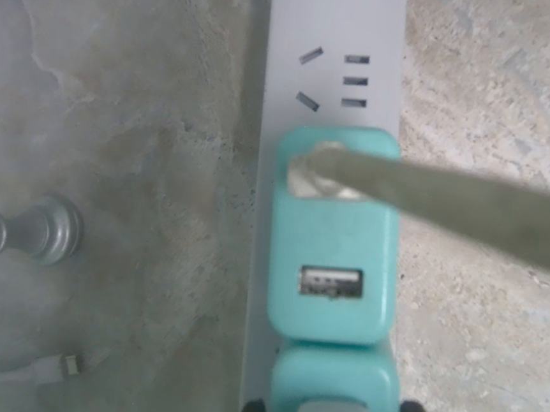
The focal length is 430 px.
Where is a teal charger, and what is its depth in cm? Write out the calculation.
Location: (349, 305)
Endpoints: (272, 232), (396, 238)
Size in pixels = √((396 - 272)² + (238 - 232)²) = 124 px
Actual size ≈ 2.2 cm
Distance = focal length × actual size / size in pixels = 430 × 2.2 / 124 = 7.6 cm
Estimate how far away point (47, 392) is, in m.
0.172
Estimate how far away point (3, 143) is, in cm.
18.0
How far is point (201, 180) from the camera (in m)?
0.157
